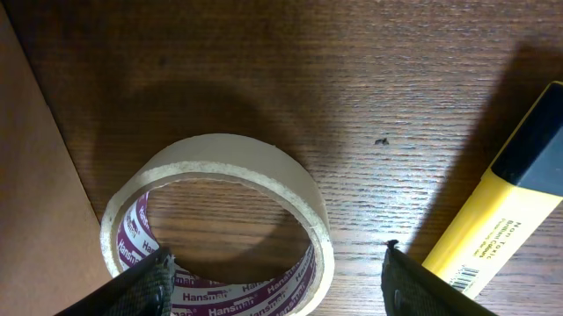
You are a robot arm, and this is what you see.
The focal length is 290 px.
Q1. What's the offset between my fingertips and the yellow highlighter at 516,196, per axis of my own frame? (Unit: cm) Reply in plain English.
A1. 8.3 cm right, 1.7 cm up and 1.3 cm forward in the gripper frame.

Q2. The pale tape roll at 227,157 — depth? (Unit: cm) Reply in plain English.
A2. Somewhere near 9.3 cm.

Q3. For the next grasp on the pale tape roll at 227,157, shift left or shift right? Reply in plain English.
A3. I'm going with left.

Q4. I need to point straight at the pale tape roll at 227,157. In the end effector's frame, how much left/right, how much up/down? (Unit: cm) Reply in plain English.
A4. In the gripper frame, pointing the fingers straight at the pale tape roll at 227,157 calls for a shift of 1.7 cm left and 3.2 cm up.

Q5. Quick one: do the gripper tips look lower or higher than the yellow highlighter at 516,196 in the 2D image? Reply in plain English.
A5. In the 2D image, the gripper tips appear lower than the yellow highlighter at 516,196.

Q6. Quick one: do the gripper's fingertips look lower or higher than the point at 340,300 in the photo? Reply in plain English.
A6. In the photo, the gripper's fingertips appear higher than the point at 340,300.

